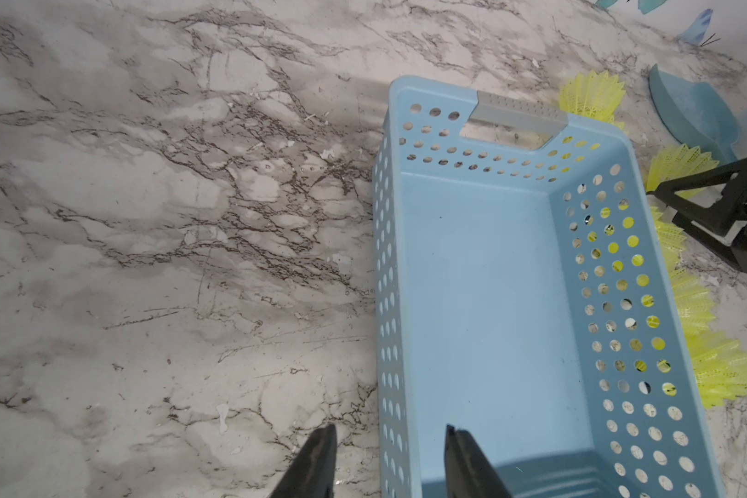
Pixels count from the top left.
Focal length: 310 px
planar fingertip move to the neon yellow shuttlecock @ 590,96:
Right 211 millimetres / up 90 millimetres
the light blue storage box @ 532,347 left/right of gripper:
Right
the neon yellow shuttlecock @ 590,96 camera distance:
322 millimetres
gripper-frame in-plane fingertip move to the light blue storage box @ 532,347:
Right 124 millimetres / down 91 millimetres
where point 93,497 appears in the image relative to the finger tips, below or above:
Below
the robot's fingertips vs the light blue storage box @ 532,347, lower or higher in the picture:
Lower
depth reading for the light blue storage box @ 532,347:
266 millimetres
